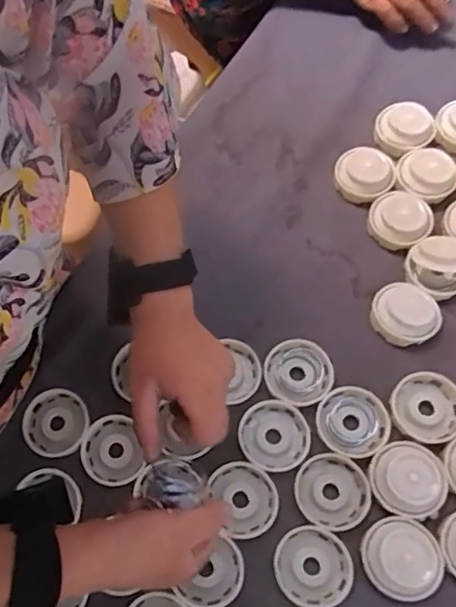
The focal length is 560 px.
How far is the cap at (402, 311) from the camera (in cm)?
54.1
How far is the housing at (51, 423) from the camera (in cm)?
54.5
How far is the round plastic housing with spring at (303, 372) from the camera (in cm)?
53.1
